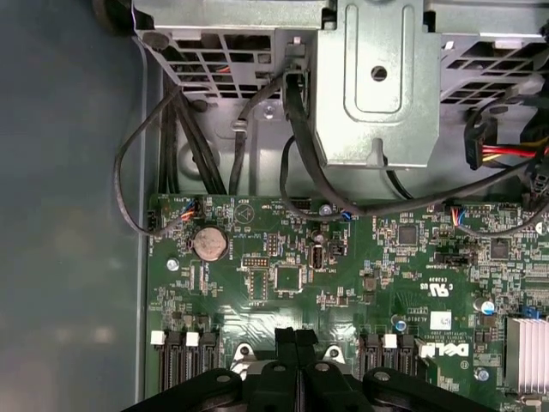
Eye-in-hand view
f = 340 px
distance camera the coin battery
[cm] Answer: 20.7 centimeters
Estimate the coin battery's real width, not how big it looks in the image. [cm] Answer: 2.1 centimeters
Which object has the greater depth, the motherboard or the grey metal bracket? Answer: The motherboard
